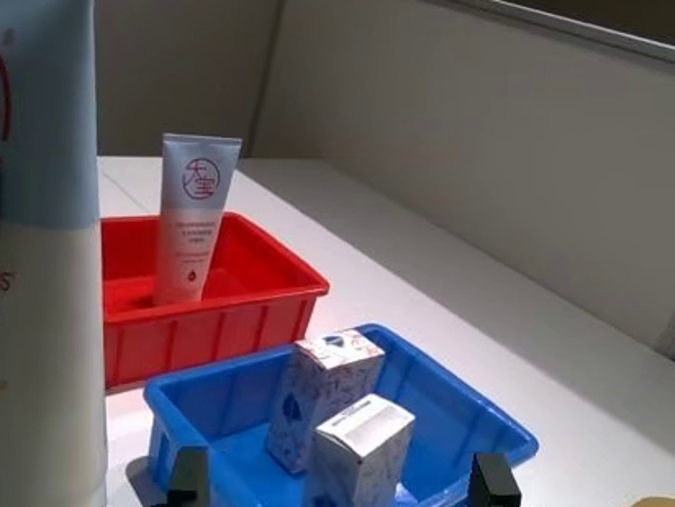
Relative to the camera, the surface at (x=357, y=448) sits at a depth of 36 cm.
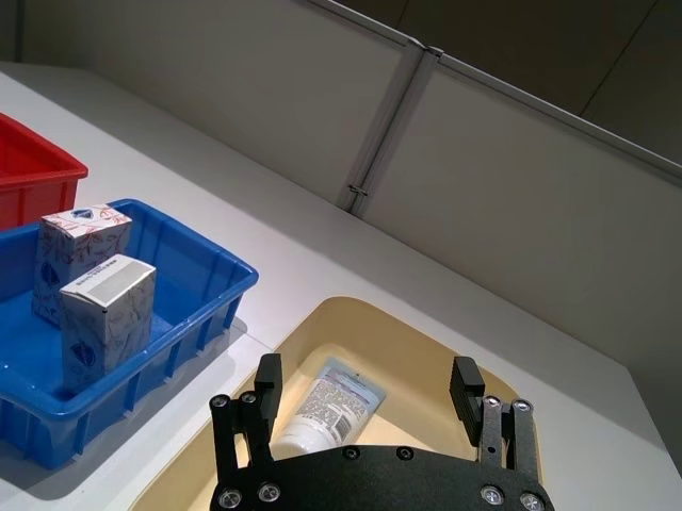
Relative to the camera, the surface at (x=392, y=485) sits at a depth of 11 cm.
